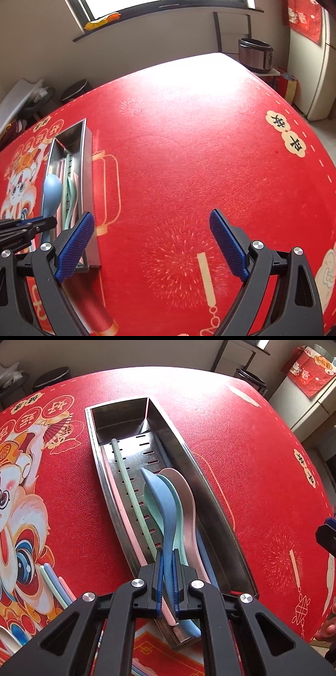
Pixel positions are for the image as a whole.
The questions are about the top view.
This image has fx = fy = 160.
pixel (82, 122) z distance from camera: 29 cm
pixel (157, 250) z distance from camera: 18 cm
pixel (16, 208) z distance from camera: 25 cm
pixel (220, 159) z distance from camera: 23 cm
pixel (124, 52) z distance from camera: 90 cm
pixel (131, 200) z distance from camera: 22 cm
